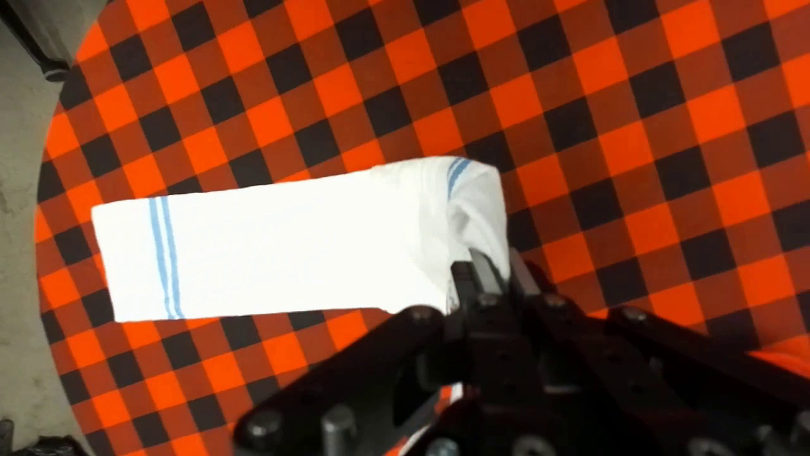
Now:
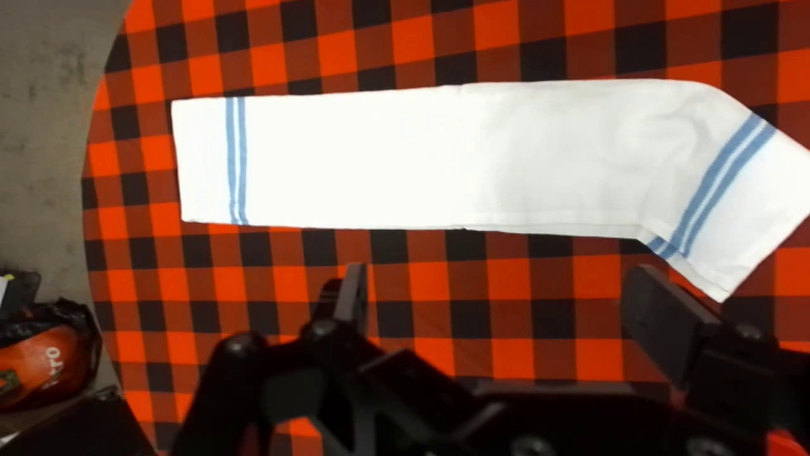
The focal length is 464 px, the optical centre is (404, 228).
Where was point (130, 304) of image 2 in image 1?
[125, 426]
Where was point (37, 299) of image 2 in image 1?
[14, 447]
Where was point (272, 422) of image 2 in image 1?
on the gripper
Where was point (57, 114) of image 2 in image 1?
out of view
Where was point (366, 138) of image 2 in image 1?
[319, 196]
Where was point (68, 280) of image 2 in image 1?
[43, 416]
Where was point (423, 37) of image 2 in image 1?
[346, 89]
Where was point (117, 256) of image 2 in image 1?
[98, 381]
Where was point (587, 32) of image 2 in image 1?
[495, 48]
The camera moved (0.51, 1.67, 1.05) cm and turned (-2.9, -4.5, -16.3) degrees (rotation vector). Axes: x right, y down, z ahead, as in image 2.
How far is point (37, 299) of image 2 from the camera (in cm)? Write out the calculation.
Match in image 1: (14, 447)
Lens distortion: small
With the camera's turn undone = (14, 447) rotated by (2.9, 4.5, 16.3) degrees = (40, 304)
Parallax in y = 304 - 299 = 5 px, too small to triangulate
Depth by eye ≈ 171.8 cm
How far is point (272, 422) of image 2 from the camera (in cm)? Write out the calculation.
Match in image 1: it moves with the camera, so can't triangulate
Depth by eye ≈ 11.1 cm
